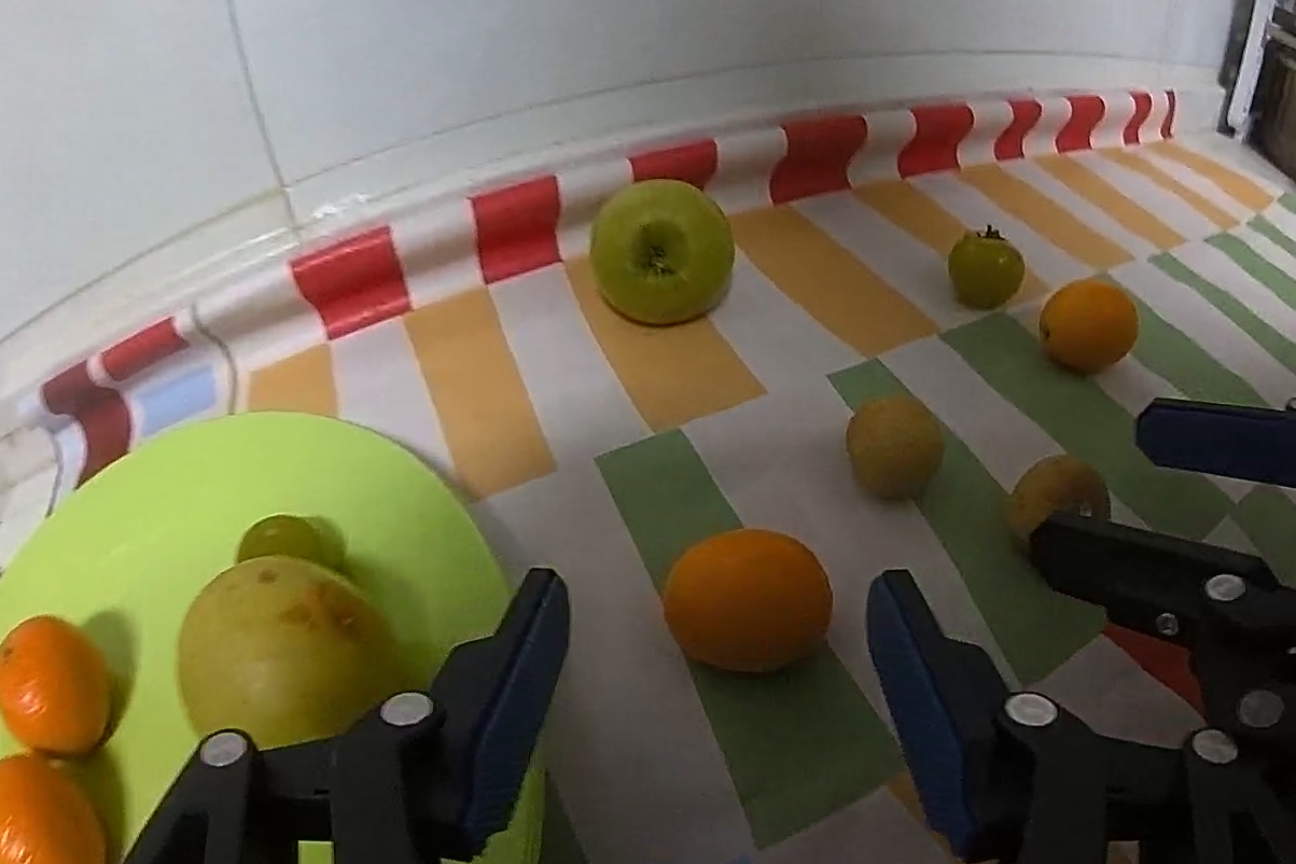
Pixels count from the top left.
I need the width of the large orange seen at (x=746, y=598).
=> about 0.035 meters
